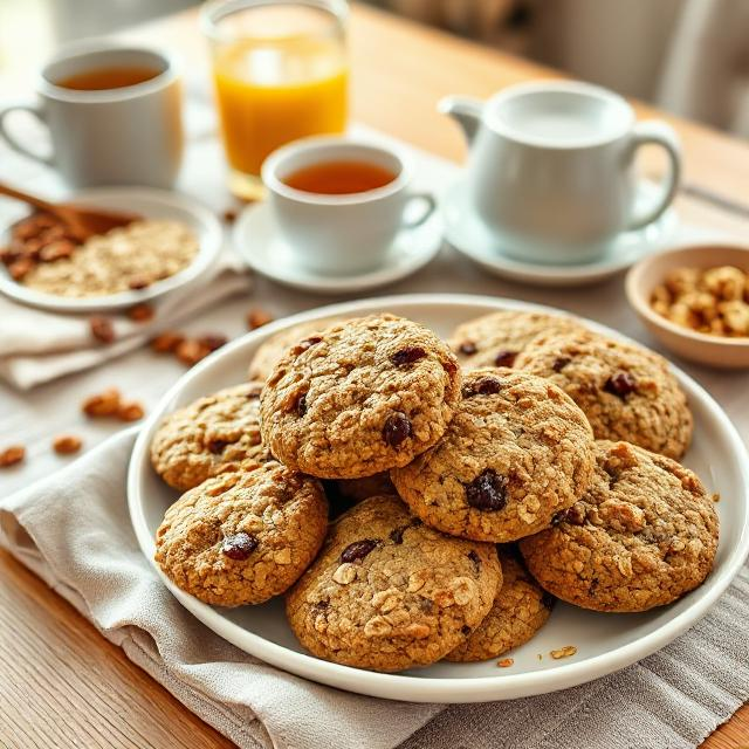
When sizing up the white saucer at x=548, y=274 and the stack of cookies, the larger one is the stack of cookies.
Of the two, the white saucer at x=548, y=274 and the stack of cookies, the one nearest the camera is the stack of cookies.
